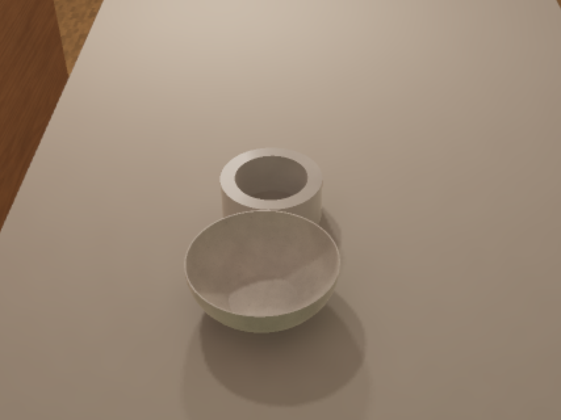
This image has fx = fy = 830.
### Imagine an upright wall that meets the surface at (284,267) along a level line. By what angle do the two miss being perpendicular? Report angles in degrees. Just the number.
33

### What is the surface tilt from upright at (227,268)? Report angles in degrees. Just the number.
53

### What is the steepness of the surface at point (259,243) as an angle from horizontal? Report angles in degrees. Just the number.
49

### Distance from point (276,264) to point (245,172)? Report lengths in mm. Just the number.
123

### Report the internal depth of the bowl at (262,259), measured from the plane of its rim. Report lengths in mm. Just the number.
51

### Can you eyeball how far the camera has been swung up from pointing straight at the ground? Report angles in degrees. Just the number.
50

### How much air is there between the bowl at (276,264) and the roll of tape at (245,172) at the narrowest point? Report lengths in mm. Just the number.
8

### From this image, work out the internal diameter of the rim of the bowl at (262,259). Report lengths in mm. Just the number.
139

